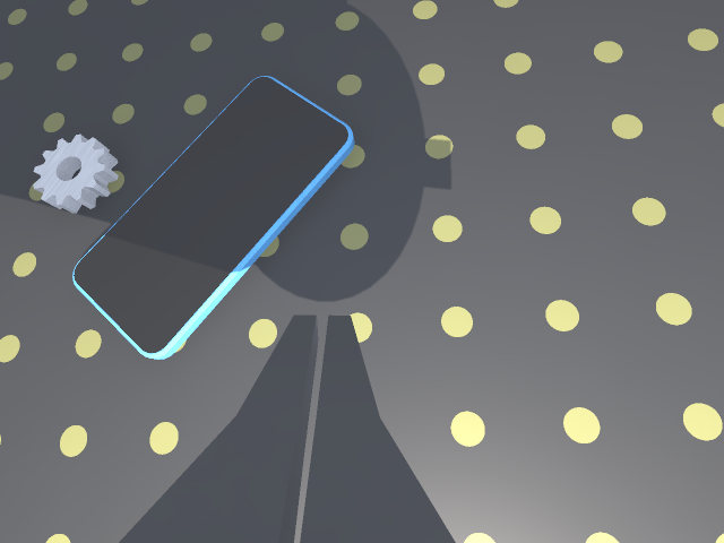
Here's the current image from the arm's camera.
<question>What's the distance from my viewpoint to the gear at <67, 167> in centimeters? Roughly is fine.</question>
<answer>23cm</answer>
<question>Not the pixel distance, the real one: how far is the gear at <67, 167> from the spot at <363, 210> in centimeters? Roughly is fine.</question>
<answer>16cm</answer>
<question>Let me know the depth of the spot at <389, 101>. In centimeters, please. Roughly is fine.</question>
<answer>23cm</answer>
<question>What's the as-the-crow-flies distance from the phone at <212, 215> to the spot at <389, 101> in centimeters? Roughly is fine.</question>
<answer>11cm</answer>
